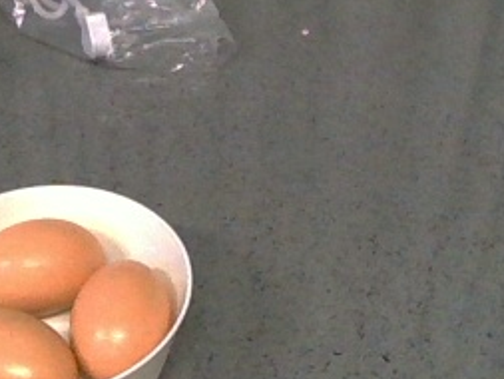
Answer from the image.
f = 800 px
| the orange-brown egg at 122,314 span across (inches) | 2 |
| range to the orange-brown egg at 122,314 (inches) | 12 |
